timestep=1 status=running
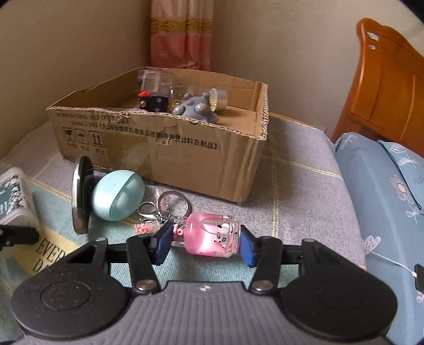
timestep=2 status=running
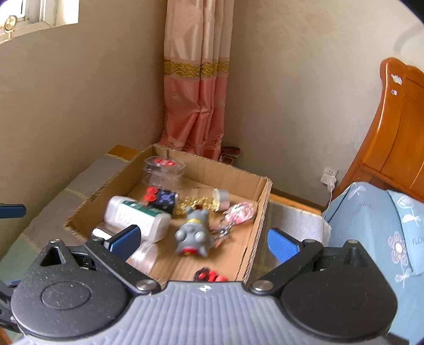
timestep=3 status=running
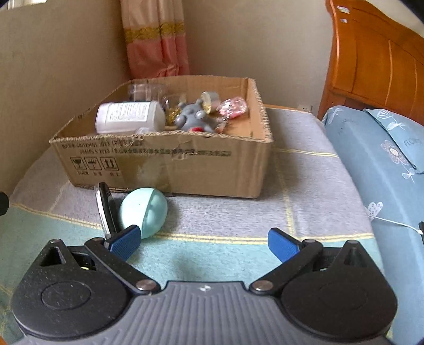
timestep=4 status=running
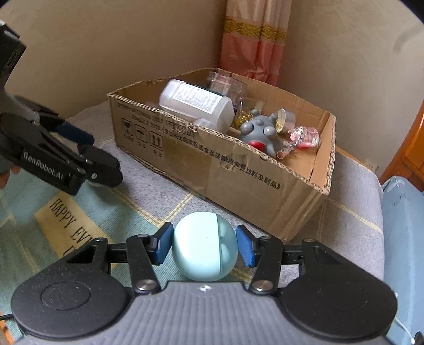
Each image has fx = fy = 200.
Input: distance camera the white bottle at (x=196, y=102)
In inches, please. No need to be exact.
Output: 8 inches.
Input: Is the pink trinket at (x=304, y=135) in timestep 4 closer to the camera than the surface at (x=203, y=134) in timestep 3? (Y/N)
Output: N.
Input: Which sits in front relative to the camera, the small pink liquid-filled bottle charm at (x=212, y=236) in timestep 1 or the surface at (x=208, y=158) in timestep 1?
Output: The small pink liquid-filled bottle charm at (x=212, y=236) in timestep 1.
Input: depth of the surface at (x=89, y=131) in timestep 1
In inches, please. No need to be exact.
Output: 7 inches.
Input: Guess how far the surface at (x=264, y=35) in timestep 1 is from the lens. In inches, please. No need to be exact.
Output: 28 inches.
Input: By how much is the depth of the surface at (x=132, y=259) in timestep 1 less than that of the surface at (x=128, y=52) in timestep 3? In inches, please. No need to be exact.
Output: 20 inches.
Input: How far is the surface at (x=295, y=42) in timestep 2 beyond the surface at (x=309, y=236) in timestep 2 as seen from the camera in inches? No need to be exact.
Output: 11 inches.
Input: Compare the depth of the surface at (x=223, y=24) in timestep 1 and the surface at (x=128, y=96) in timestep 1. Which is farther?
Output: The surface at (x=223, y=24) in timestep 1.
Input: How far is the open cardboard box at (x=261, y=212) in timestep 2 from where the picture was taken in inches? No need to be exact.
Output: 11 inches.
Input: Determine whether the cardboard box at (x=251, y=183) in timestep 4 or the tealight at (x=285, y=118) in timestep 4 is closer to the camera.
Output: The cardboard box.
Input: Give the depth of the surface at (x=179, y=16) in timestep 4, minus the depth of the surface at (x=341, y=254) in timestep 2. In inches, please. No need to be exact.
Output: 14 inches.
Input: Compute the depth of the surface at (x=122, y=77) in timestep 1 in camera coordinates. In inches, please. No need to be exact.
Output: 11 inches.
